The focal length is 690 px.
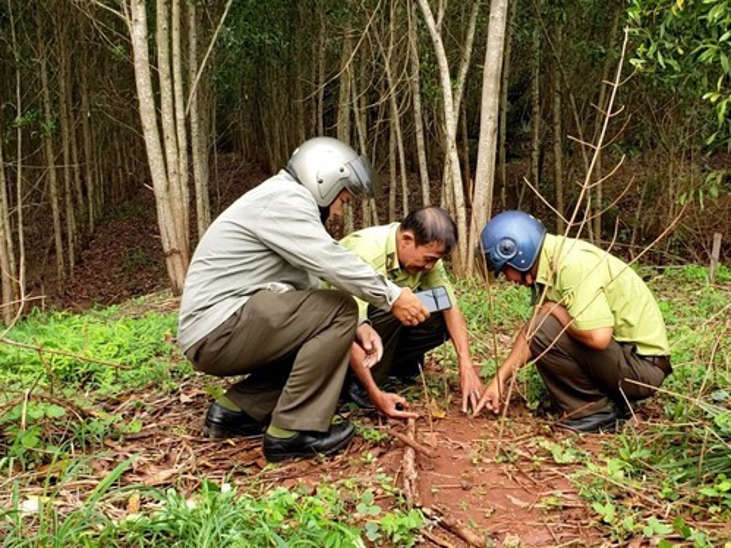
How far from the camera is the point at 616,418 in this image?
3.22 meters

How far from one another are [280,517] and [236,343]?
916 millimetres

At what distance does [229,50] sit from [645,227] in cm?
847

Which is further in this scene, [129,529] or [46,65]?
[46,65]

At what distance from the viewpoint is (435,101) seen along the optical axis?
10744 millimetres

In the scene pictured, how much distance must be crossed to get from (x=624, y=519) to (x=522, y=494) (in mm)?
427

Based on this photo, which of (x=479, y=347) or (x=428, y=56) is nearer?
(x=479, y=347)

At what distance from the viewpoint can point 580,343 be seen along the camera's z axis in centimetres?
311

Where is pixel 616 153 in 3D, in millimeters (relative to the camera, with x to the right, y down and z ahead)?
(3988, -1924, 10724)

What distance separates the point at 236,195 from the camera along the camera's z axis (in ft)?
64.9

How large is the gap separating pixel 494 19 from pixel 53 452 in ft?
17.2

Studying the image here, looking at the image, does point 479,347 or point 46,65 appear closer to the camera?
point 479,347

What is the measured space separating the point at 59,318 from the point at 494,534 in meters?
5.99

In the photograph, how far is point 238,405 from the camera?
3220mm

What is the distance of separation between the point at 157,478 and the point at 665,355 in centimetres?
233

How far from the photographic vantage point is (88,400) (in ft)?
12.0

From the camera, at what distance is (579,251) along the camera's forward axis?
3185 mm

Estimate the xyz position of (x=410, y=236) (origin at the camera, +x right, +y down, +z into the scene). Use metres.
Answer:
(0.22, -0.18, 3.28)

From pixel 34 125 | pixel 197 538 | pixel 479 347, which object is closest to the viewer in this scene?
pixel 197 538

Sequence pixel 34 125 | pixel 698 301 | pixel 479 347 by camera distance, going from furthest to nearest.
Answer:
pixel 34 125, pixel 698 301, pixel 479 347

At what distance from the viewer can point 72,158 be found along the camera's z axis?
14828 millimetres

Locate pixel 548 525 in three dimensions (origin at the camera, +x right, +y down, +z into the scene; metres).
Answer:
(0.65, 0.88, 2.39)

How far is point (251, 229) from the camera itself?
2946mm
